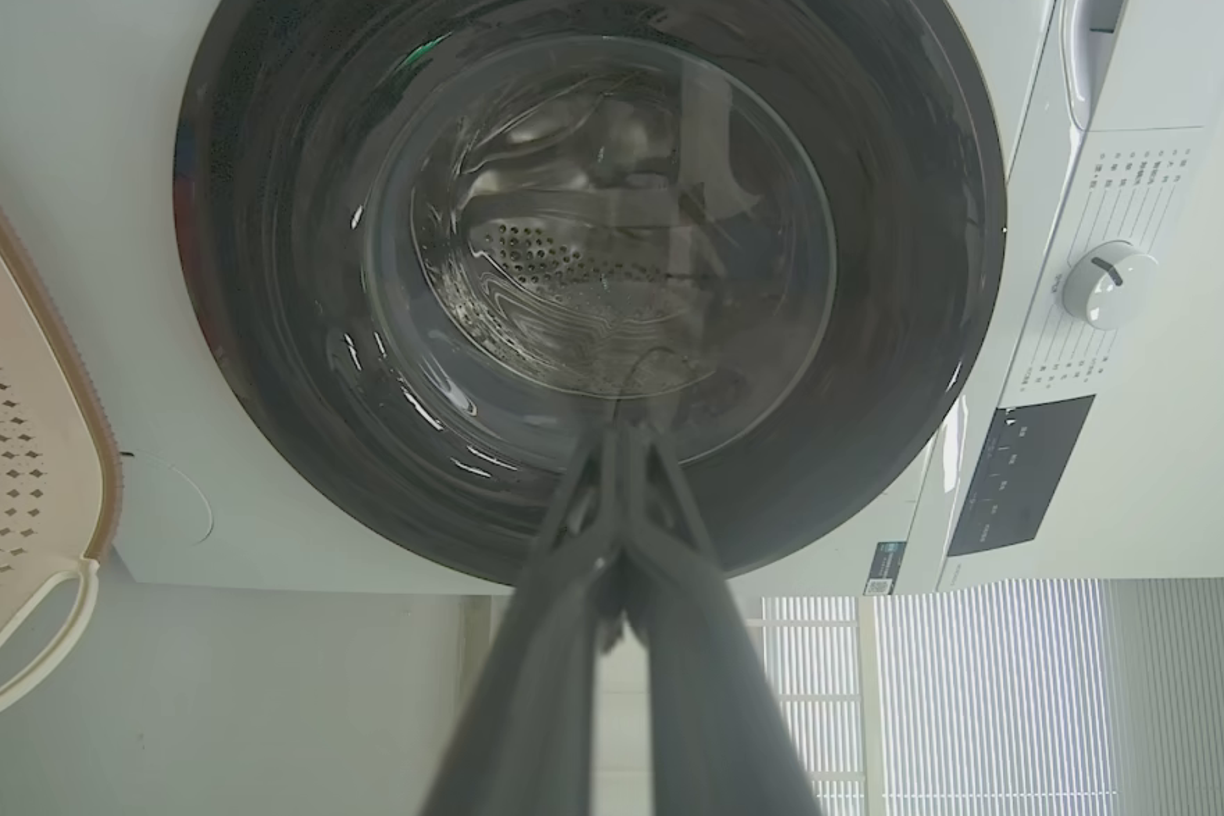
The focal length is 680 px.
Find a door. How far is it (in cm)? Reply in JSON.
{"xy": [293, 334], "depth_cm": 42.9}
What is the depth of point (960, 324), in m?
0.42
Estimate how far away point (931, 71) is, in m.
0.35
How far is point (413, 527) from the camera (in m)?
0.51
